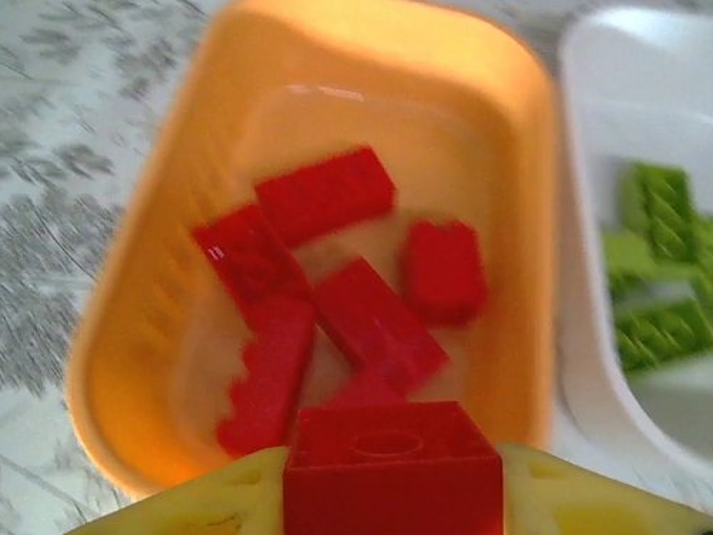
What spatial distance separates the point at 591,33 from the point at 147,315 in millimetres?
261

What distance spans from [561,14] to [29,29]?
33.9cm

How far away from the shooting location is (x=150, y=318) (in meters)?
0.228

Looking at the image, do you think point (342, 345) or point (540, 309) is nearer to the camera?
point (540, 309)

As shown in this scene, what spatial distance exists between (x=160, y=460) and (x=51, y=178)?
169 millimetres

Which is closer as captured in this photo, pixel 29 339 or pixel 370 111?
pixel 29 339

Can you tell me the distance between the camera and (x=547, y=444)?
0.605 ft

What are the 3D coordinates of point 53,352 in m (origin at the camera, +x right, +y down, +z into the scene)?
(-0.134, 0.038, 0.250)

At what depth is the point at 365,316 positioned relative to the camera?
0.239 m

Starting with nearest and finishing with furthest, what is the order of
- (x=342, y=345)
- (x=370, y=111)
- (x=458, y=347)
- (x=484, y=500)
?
(x=484, y=500)
(x=342, y=345)
(x=458, y=347)
(x=370, y=111)

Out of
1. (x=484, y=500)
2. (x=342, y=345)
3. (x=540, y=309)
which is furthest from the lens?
(x=342, y=345)

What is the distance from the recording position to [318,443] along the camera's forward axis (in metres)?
0.085

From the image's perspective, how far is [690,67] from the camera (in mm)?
313

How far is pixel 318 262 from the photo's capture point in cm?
27.5

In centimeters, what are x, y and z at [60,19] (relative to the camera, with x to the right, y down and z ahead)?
(-17.6, -14.8, 33.9)

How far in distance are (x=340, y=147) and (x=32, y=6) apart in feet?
0.686

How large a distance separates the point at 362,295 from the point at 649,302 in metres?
0.149

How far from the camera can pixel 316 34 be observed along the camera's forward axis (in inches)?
11.51

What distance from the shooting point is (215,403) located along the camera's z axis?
241mm

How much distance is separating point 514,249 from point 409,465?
192 mm

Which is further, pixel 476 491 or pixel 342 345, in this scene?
pixel 342 345

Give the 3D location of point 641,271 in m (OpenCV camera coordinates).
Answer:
(0.134, 0.002, 0.253)

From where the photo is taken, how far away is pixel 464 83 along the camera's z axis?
0.299m
